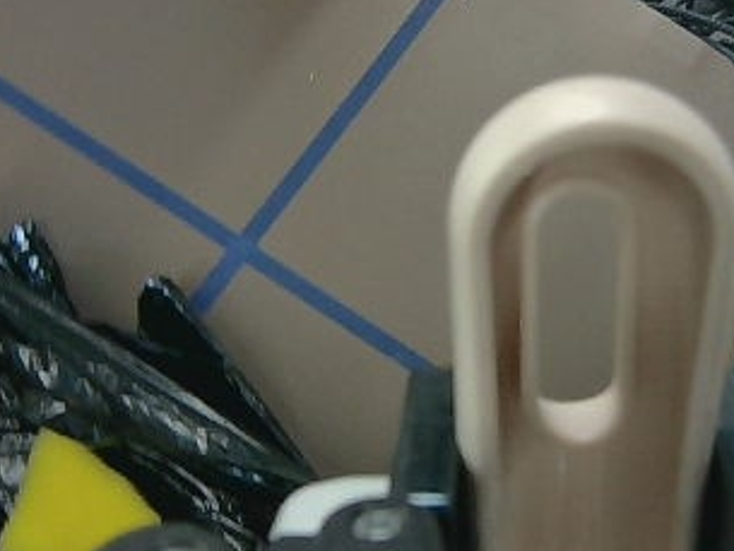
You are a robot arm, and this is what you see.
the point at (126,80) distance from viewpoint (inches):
22.3
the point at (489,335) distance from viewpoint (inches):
5.2
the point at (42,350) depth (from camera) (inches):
17.9
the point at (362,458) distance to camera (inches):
20.5
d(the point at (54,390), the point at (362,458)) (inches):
5.5
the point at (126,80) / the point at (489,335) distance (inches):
18.3
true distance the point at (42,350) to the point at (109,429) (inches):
1.6
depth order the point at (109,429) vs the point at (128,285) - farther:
point at (128,285)
